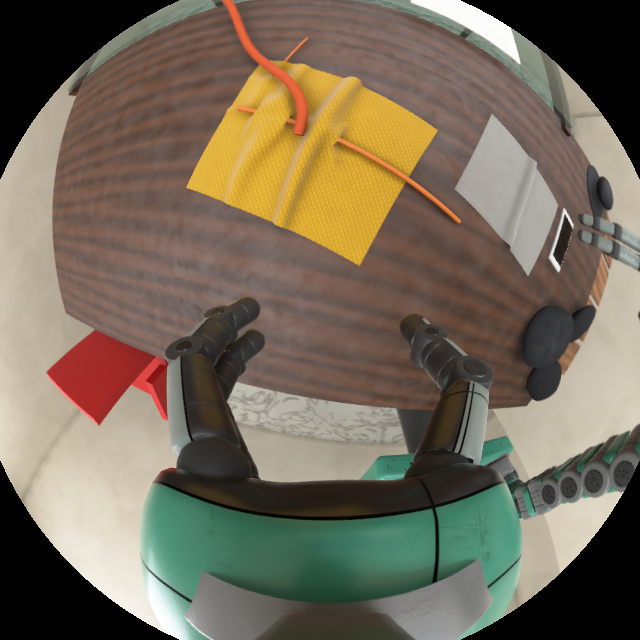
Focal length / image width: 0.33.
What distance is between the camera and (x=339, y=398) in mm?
449

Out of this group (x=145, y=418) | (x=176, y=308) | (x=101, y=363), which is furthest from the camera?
(x=145, y=418)

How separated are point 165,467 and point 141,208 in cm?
180.3

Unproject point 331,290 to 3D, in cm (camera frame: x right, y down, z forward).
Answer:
(1.8, -4.7, 33.5)

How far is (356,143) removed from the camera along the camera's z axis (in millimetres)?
226

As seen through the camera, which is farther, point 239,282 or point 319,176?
point 239,282

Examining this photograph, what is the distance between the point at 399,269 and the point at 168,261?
16.21 inches

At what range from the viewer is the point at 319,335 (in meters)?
0.37

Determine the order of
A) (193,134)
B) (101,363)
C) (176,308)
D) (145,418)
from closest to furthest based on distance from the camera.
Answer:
(193,134)
(176,308)
(101,363)
(145,418)

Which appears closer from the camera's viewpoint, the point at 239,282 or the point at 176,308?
the point at 239,282

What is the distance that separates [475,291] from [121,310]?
0.80m

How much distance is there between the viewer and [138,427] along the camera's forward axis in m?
1.21

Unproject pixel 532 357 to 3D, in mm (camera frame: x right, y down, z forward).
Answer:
(531, 94, 327)

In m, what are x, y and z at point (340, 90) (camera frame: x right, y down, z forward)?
(0.029, -0.325, 0.169)

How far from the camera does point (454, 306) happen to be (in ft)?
1.11

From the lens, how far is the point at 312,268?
1.047 ft

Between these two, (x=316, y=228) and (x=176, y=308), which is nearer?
(x=316, y=228)

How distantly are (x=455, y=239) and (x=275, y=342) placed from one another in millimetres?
370

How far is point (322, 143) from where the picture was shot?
219 mm

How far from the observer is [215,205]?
27.2 cm

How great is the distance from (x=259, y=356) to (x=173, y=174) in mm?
385

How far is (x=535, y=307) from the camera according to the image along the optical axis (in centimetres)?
32.6

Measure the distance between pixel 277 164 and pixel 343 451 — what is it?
201.2cm
